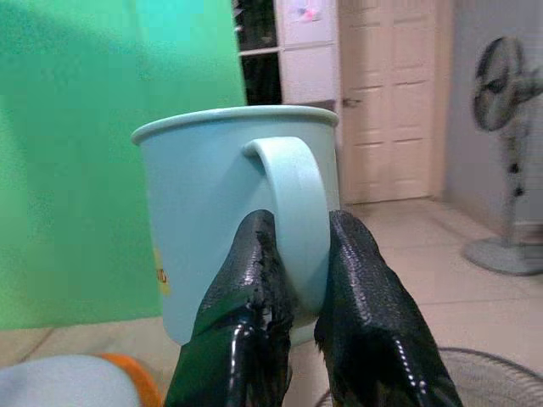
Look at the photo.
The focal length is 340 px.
Query: Which is the more distant of the spot at pixel <28, 44> and the spot at pixel <221, 187>?
Result: spot at pixel <28, 44>
Query: The spot at pixel <161, 40> is how far from the camera? I need it in millimeters. Digits only.
Result: 306
Query: What's the depth of the spot at pixel <198, 270> in this frame? I need it in millimeters. Digits only.
Result: 115
